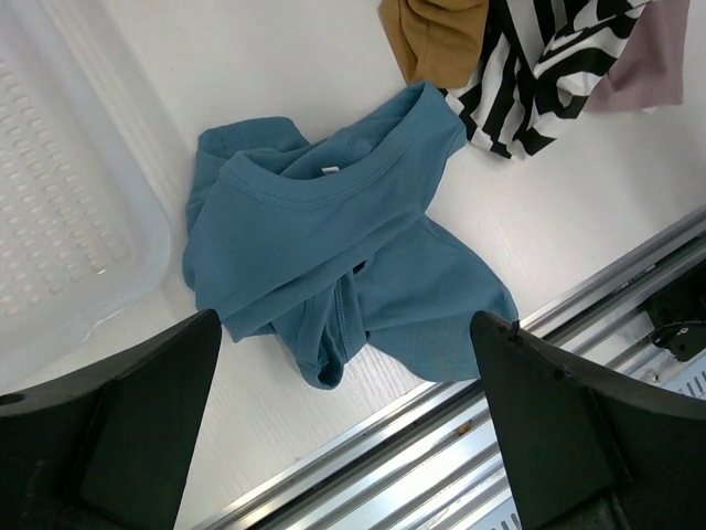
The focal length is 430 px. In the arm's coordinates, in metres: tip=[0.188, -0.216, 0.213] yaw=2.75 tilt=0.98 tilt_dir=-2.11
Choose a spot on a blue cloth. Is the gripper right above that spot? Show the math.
Blue cloth: pixel (332, 262)
Where the gripper would land: (301, 317)
Offset right in the picture ≈ 0.017 m
Offset up in the picture ≈ 0.037 m
Picture right, in the arm's axes = (cos(yaw), sin(yaw)) = (cos(2.75), sin(2.75)) = (-0.924, 0.382)
Picture up, in the arm's axes = (-sin(yaw), cos(yaw)) = (-0.382, -0.924)
Move = offset right × picture right + offset up × picture up = 0.017 × (-0.924, 0.382) + 0.037 × (-0.382, -0.924) = (-0.030, -0.028) m
New position = tip + move = (0.188, -0.216) + (-0.030, -0.028) = (0.158, -0.244) m
Distance to move = √((-0.030)² + (-0.028)²) = 0.041 m
Lined up (within 0.02 m)? 0.041 ≥ 0.02, so no
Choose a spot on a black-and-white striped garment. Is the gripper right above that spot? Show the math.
Black-and-white striped garment: pixel (549, 50)
Where the gripper would land: (301, 317)
Offset right in the picture ≈ 0.188 m
Offset up in the picture ≈ 0.213 m
Picture right, in the arm's axes = (cos(yaw), sin(yaw)) = (cos(2.75), sin(2.75)) = (-0.924, 0.382)
Picture up, in the arm's axes = (-sin(yaw), cos(yaw)) = (-0.382, -0.924)
Move = offset right × picture right + offset up × picture up = 0.188 × (-0.924, 0.382) + 0.213 × (-0.382, -0.924) = (-0.255, -0.125) m
New position = tip + move = (0.188, -0.216) + (-0.255, -0.125) = (-0.067, -0.341) m
Distance to move = √((-0.255)² + (-0.125)²) = 0.284 m
Lined up (within 0.02 m)? 0.284 ≥ 0.02, so no
